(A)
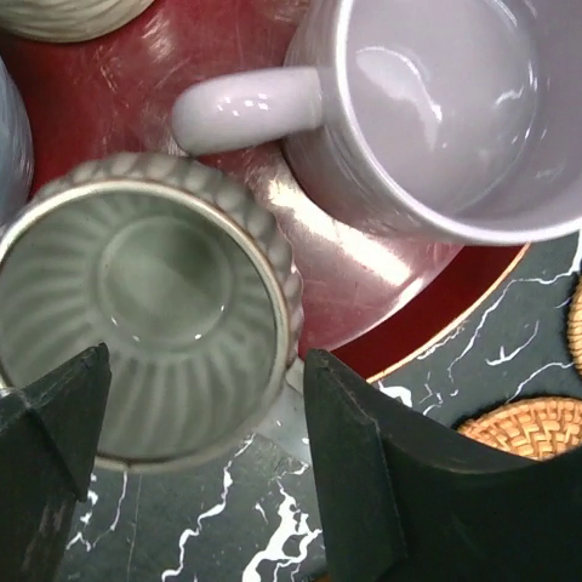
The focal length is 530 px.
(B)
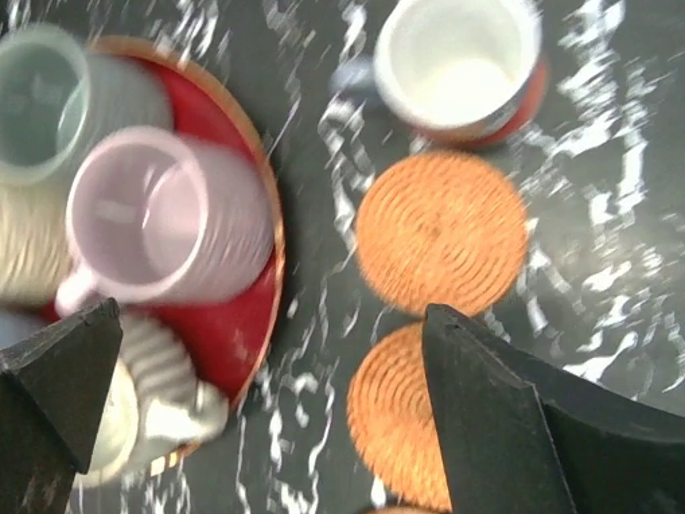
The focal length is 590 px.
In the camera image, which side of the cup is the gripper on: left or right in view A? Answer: Left
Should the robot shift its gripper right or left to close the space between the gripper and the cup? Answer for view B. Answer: Left
